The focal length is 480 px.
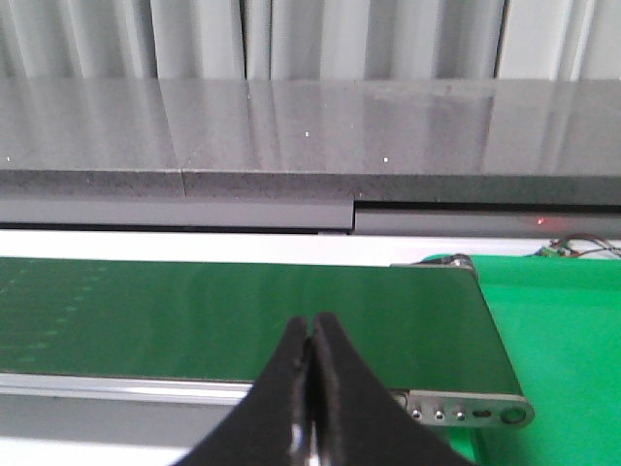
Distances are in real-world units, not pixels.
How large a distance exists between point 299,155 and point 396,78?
0.595 meters

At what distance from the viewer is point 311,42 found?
3.715 feet

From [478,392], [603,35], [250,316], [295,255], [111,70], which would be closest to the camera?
[478,392]

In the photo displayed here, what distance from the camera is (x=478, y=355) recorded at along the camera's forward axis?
0.341m

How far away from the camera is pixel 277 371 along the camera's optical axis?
3.40 inches

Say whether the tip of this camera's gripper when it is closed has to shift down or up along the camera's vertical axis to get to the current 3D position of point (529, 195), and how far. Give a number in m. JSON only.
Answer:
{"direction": "up", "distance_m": 0.064}

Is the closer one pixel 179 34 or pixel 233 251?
pixel 233 251

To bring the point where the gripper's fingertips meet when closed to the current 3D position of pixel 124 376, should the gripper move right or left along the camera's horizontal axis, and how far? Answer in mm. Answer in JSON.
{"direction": "left", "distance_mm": 128}

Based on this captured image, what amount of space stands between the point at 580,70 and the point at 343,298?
38.48 inches

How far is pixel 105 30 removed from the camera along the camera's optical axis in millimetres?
1145

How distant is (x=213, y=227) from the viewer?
0.650 meters

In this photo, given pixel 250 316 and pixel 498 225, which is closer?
pixel 250 316

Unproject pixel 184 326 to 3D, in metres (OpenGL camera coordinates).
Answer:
(-0.096, -0.082, -0.373)

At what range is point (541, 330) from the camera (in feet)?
1.512

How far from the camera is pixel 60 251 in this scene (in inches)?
24.10

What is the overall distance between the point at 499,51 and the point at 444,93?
244mm

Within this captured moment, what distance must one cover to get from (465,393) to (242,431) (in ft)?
0.913

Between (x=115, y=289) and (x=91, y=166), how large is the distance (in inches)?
10.19

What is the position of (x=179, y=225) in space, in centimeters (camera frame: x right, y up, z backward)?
(-17.5, -0.5, -65.0)

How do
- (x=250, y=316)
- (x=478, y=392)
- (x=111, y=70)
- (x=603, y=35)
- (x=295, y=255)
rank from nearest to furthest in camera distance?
1. (x=478, y=392)
2. (x=250, y=316)
3. (x=295, y=255)
4. (x=603, y=35)
5. (x=111, y=70)

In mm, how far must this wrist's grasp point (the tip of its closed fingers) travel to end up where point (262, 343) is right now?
249

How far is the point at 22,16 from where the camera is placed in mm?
1122

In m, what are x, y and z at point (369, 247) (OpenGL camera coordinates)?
(0.079, -0.033, -0.614)

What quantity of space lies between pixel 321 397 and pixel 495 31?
1.171m

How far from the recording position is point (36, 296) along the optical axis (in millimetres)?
412

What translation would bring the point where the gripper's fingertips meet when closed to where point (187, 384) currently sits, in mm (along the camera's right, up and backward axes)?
(-84, -79, -210)

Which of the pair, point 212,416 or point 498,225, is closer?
point 212,416
